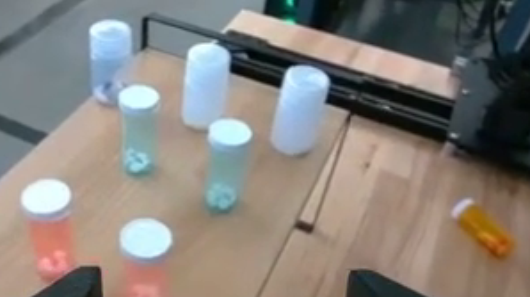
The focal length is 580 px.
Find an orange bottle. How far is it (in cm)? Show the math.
Position in the image: (477, 224)
Edge pixels: (457, 203), (508, 253)
Size in pixels = √((508 − 457)² + (253 − 203)²) = 71 px
Real size ≈ 6.8 cm
Depth = focal length × real size / size in pixels = 580 × 6.8 / 71 = 55.5 cm
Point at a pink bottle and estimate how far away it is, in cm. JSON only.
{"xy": [146, 235], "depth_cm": 29.8}
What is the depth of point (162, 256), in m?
0.295
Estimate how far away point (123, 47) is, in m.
0.443
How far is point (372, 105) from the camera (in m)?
0.727
